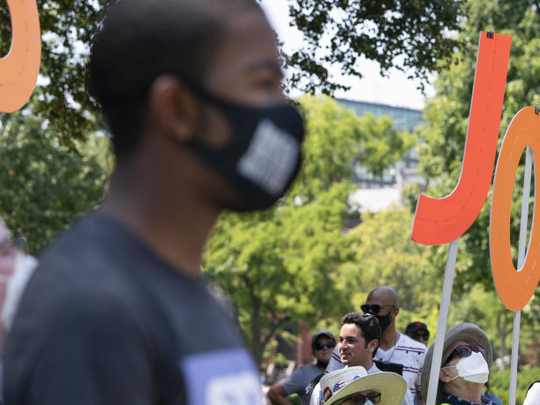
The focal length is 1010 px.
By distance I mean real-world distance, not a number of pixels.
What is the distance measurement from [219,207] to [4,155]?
24.2m

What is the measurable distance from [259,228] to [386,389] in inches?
1148

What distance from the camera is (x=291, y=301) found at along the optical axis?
3554 cm

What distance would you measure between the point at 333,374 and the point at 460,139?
65.0 feet

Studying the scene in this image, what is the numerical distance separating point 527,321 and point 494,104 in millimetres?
21905

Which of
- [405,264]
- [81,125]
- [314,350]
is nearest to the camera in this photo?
[314,350]

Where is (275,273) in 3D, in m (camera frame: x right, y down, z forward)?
(0.20, 2.47, 34.99)

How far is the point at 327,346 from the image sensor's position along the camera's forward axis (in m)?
8.50

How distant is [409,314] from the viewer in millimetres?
45510

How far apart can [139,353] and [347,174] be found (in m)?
36.0

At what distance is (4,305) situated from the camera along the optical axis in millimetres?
2050

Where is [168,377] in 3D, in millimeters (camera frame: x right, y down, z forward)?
(-123, 213, 1240)

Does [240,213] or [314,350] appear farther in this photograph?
[314,350]

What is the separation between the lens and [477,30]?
951 inches

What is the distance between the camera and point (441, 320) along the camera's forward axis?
5171 millimetres

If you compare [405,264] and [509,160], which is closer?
[509,160]

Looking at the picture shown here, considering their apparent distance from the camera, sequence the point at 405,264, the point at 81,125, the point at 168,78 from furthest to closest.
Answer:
the point at 405,264
the point at 81,125
the point at 168,78

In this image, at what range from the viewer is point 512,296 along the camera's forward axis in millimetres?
5822

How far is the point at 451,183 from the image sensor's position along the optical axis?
79.2 ft

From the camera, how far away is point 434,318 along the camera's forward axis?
42.6 meters

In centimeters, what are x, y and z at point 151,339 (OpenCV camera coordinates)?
(-14, 16, 122)

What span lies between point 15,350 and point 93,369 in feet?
0.38

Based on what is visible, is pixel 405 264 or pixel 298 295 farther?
pixel 405 264
